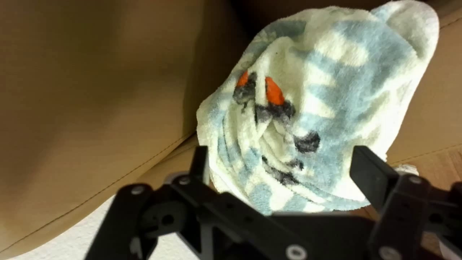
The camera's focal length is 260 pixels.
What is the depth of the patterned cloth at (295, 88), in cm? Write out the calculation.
Real span ≈ 15.1 cm
Endpoints: (237, 63), (398, 132)
Apparent span = √((398 - 237)² + (132 - 63)²) = 175 px
Depth = focal length × real span / apparent span = 260 × 15.1 / 175 = 22.4 cm
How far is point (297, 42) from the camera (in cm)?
23.4
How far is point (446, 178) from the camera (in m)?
0.888
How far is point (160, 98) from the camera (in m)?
0.280
